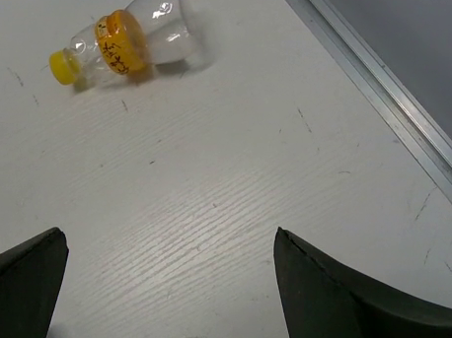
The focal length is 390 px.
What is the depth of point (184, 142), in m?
0.360
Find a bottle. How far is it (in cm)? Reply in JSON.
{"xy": [140, 36], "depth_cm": 35.0}
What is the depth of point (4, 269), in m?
0.101
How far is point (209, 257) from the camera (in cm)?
33.1
